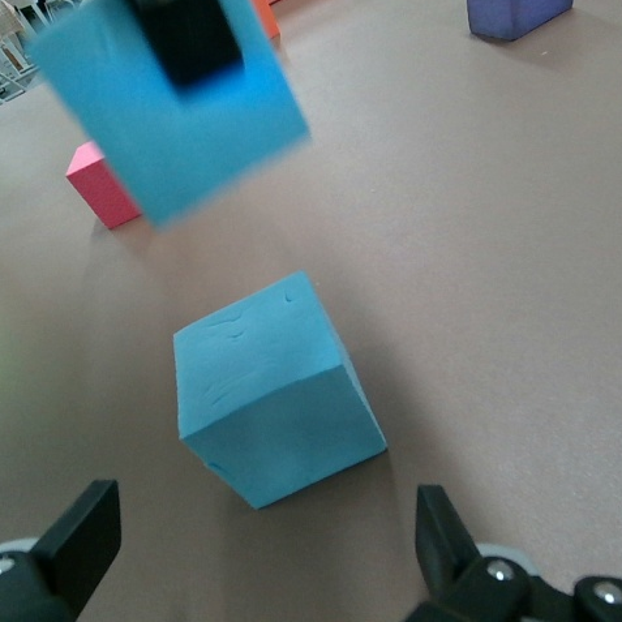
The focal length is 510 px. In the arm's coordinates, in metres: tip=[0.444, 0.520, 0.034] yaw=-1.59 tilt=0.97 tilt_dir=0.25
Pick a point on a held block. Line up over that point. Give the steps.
Held block: pixel (167, 107)
Spot straight below the gripper: (320, 543)
Error right in the picture ~ 0.015 m (measured in the arm's xy plane; from this camera angle, the point appears left of the landing spot)
Error up in the picture ~ 0.059 m
Picture right, in the arm's axes = (cos(yaw), sin(yaw)) = (cos(-1.59), sin(-1.59)) = (-0.019, -1.000)
Picture up, in the arm's axes = (-sin(yaw), cos(yaw)) = (1.000, -0.019)
Move = error right * picture right + error up * picture up = 0.015 * (-0.019, -1.000) + 0.059 * (1.000, -0.019) = (0.059, -0.016) m
Goal = tip + move = (0.444, 0.520) + (0.059, -0.016) = (0.503, 0.504) m
Length of the move = sqrt(0.059**2 + (-0.016)**2) = 0.061 m
Lined up to begin with (within 0.02 m)? 0.061 >= 0.02, so no
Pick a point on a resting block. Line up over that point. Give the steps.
Resting block: pixel (270, 387)
Spot straight below the gripper: (320, 543)
Error right in the picture ~ 0.005 m (measured in the arm's xy plane; from this camera angle, the point appears left of the landing spot)
Error up in the picture ~ 0.031 m
Picture right, in the arm's axes = (cos(yaw), sin(yaw)) = (cos(-1.59), sin(-1.59)) = (-0.019, -1.000)
Picture up, in the arm's axes = (-sin(yaw), cos(yaw)) = (1.000, -0.019)
Move = error right * picture right + error up * picture up = 0.005 * (-0.019, -1.000) + 0.031 * (1.000, -0.019) = (0.031, -0.006) m
Goal = tip + move = (0.444, 0.520) + (0.031, -0.006) = (0.475, 0.514) m
Length of the move = sqrt(0.031**2 + (-0.006)**2) = 0.032 m
Lined up to begin with (within 0.02 m)? 0.032 >= 0.02, so no
